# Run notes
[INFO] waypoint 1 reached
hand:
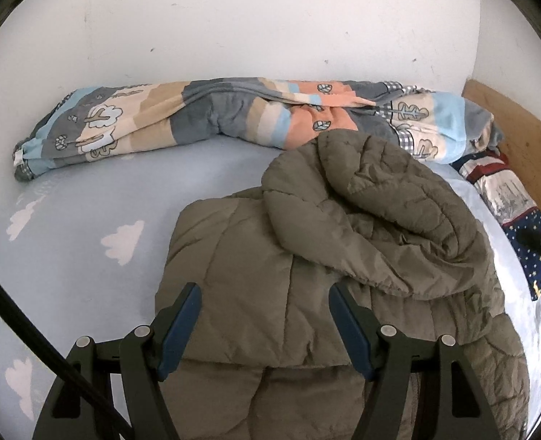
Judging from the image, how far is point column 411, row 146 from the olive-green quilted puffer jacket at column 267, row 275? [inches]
21.5 in.
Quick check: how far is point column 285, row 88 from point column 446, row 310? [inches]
23.5 in.
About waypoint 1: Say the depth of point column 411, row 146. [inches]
19.2 in.
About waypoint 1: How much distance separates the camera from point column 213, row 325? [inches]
5.9 in.
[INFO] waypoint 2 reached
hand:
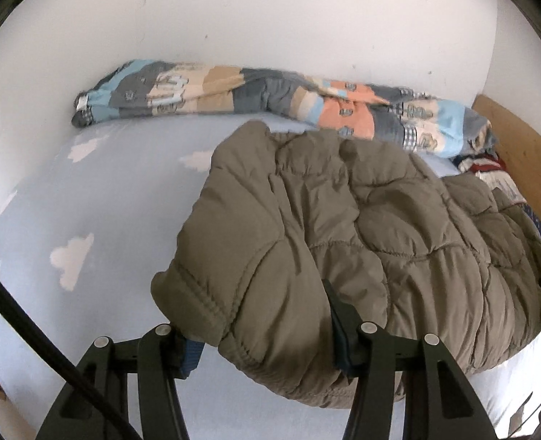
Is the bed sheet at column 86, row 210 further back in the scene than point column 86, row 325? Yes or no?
Yes.
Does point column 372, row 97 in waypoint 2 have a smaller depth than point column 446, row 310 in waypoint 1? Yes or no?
No.
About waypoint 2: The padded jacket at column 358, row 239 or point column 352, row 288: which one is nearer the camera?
Point column 352, row 288.
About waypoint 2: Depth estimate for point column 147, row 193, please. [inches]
13.7 in.
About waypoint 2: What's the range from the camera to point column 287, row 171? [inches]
7.7 in.
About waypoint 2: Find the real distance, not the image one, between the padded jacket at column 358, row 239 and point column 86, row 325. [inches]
12.3 in.
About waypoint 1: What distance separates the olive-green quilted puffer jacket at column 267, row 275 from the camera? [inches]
7.0 in.
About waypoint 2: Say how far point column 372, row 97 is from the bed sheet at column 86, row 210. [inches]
35.2 in.
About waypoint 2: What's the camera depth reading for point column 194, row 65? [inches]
28.6 in.
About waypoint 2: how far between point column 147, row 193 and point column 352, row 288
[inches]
14.1 in.
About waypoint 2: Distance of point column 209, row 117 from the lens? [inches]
24.1 in.
